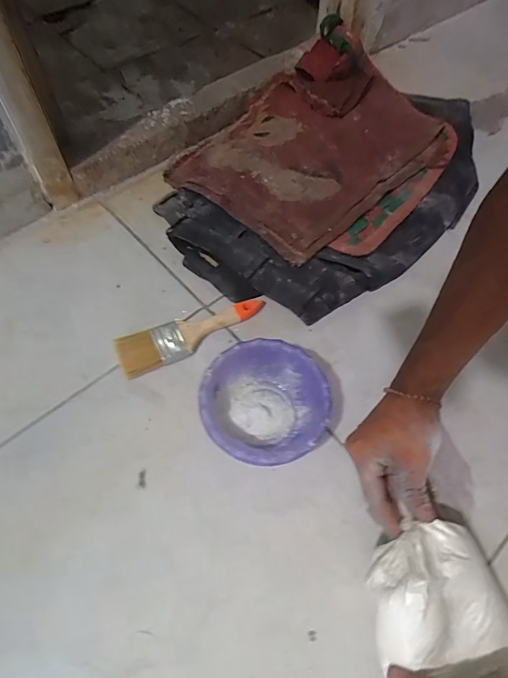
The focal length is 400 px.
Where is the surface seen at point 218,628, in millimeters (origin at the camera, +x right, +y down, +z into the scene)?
(-31, 252, 350)

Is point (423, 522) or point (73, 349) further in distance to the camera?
point (73, 349)

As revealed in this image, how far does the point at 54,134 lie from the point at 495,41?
1206 millimetres

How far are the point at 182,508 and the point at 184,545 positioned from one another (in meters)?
0.034

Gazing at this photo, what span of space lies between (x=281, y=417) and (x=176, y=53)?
912 mm

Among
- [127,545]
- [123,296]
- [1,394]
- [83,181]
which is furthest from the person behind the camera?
[83,181]

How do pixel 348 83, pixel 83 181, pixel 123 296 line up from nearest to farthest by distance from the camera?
pixel 123 296 < pixel 83 181 < pixel 348 83

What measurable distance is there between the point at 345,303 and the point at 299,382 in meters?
0.140

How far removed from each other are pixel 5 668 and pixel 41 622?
0.038 metres

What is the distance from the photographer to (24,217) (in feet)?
1.854

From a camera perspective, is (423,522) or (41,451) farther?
(41,451)

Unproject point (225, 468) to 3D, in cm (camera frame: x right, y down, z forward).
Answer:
(-3.0, 13.4, 41.9)

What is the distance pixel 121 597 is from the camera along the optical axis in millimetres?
359

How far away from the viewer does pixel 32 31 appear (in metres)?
0.782

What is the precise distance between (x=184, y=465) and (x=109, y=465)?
0.252 feet

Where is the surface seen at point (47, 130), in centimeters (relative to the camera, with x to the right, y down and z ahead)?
(-26.2, -26.4, 51.0)

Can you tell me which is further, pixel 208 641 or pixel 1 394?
pixel 1 394

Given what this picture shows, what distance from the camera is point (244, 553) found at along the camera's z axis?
38.3 centimetres

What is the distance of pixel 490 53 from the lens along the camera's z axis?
1.105 metres

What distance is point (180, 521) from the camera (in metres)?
0.396

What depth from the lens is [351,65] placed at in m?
0.689

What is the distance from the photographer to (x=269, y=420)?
43.9 cm

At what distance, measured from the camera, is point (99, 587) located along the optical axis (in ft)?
1.185
